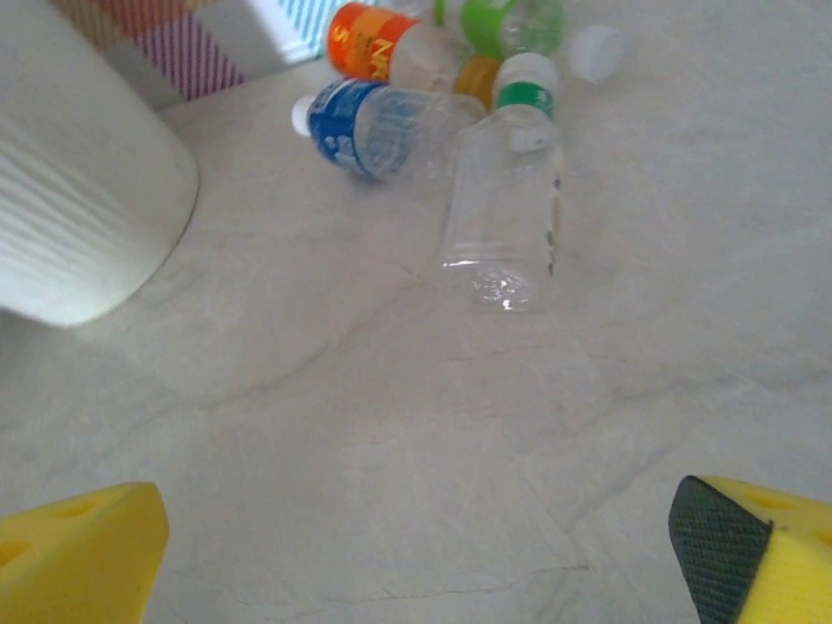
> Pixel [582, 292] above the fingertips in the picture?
yes
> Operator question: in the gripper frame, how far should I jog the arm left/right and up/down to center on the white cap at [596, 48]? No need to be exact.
11cm to the right; 8cm up
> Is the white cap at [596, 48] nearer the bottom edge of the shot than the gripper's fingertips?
no
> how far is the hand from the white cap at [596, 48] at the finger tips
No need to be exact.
31cm
